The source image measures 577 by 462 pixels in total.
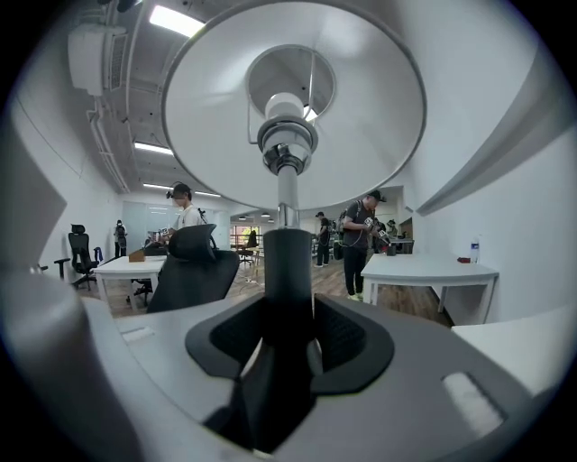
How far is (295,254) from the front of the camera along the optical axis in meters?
0.094

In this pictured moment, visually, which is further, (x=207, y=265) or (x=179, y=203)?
(x=179, y=203)

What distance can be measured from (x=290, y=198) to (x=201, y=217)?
5.331ft

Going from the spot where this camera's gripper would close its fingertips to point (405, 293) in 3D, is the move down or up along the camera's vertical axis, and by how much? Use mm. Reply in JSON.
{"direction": "down", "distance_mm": 995}

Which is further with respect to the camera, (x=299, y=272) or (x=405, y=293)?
(x=405, y=293)

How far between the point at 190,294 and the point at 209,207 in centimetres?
520.2

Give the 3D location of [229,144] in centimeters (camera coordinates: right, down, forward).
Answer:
(-7.0, -9.4, 13.4)

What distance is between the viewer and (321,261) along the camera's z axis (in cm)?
383.0

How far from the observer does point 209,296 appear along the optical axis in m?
0.397

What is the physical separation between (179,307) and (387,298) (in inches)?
93.85

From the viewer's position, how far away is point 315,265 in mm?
3942

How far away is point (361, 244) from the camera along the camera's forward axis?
1.695 m

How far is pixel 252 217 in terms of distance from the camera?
486.2 cm

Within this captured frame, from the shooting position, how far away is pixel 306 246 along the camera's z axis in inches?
3.87

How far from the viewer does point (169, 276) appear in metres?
0.503

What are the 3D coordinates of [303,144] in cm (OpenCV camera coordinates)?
(1.1, -7.3, 11.0)

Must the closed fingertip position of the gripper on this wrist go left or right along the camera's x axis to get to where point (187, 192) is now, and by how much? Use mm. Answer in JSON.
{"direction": "left", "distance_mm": 1183}

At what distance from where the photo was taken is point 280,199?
10.5cm

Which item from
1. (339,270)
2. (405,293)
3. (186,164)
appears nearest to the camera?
(186,164)

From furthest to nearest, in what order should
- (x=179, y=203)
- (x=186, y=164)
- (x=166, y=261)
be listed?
(x=179, y=203), (x=166, y=261), (x=186, y=164)

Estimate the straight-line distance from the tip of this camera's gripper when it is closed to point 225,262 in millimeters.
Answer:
429

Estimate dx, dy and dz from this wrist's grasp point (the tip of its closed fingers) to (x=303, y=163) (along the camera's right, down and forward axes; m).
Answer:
(0.018, -0.109, 0.007)

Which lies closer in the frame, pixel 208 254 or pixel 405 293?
pixel 208 254

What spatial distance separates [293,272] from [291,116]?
0.134 metres

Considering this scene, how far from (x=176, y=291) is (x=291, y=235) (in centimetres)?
65.6

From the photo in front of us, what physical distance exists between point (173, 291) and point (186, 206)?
4.106 ft

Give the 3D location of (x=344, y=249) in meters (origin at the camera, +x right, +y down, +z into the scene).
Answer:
(0.753, 0.304, 1.807)
